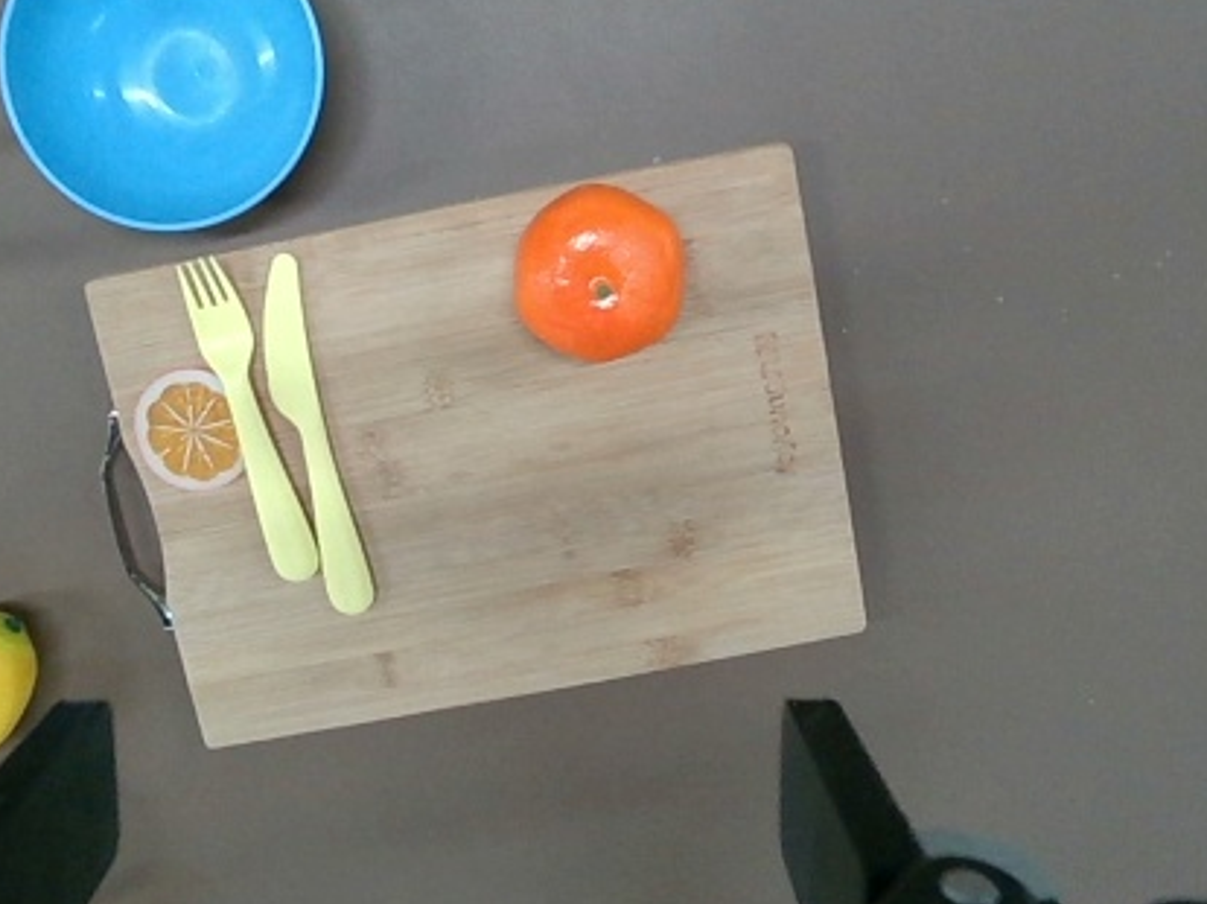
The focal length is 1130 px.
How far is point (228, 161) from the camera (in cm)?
50.1
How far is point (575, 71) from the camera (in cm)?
51.6
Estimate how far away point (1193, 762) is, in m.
0.564
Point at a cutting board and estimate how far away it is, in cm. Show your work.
Position in the image: (575, 520)
Endpoints: (152, 514), (828, 386)
Size in the image = sqrt((828 - 152)**2 + (514 - 386)**2) = 688 px
Physical size ~ 32.3 cm
Distance = focal length * physical size / size in the image = 1130 * 32.3 / 688 = 53.1 cm
